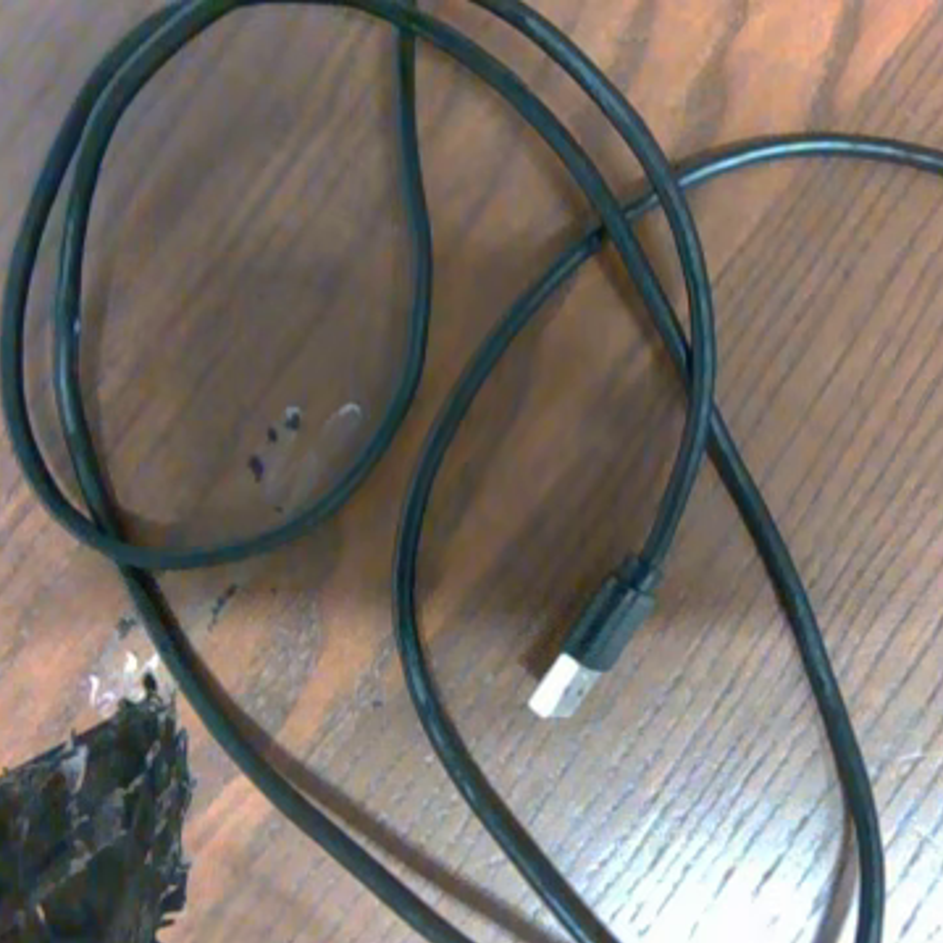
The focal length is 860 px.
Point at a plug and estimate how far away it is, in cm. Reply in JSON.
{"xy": [621, 602], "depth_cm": 16.1}
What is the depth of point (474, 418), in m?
0.18
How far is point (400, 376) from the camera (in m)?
0.18
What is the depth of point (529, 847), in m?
0.17
